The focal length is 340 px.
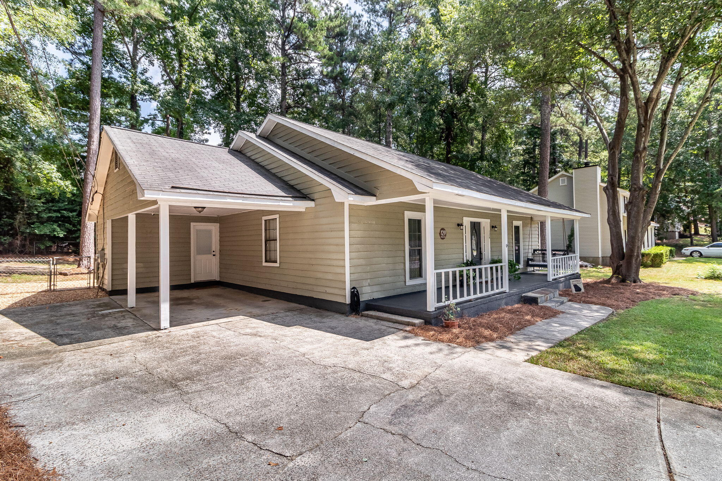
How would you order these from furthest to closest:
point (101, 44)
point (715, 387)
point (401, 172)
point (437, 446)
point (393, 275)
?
point (101, 44), point (393, 275), point (401, 172), point (715, 387), point (437, 446)

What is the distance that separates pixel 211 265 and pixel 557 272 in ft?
39.2

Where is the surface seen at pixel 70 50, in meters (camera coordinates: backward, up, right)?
(-18.08, 10.23, -15.60)

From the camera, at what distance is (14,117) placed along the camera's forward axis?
15859mm

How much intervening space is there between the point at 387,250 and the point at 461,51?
974 centimetres

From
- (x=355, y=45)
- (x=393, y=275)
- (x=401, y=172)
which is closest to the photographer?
(x=401, y=172)

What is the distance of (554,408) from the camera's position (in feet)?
11.0

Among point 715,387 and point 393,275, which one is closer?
point 715,387

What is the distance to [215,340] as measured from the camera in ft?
18.6

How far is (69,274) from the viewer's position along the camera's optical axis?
13.5 meters

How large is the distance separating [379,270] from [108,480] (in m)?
6.13

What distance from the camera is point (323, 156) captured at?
8898 mm

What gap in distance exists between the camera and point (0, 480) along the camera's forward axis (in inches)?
86.7

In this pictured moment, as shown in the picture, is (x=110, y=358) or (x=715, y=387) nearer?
(x=715, y=387)

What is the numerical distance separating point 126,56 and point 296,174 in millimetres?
18692

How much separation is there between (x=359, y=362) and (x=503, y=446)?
2.22 meters

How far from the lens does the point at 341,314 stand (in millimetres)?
7352

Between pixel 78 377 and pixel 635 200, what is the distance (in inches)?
627

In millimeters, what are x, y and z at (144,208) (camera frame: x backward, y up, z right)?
(-7000, 668, -4516)

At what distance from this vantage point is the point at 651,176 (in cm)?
2744

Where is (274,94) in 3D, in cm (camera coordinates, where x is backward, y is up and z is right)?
(-2394, 1036, -613)

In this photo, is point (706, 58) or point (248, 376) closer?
point (248, 376)

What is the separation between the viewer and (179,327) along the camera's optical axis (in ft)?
21.2
